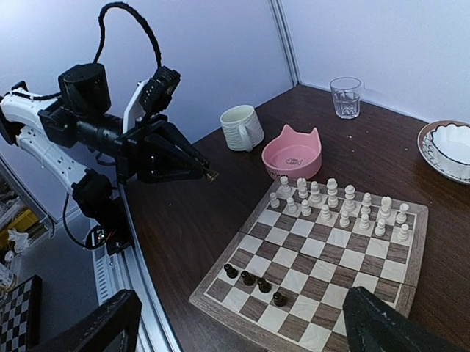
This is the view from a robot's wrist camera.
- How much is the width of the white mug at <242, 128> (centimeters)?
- 9.4 centimeters
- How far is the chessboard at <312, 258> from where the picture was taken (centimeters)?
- 33.0 centimeters
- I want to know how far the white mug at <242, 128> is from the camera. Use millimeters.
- 572 millimeters
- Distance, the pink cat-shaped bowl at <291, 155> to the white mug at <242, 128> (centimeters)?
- 12.8 centimeters
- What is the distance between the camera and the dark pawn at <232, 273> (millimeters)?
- 340 millimeters
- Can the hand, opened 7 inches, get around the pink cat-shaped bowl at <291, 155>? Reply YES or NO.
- YES
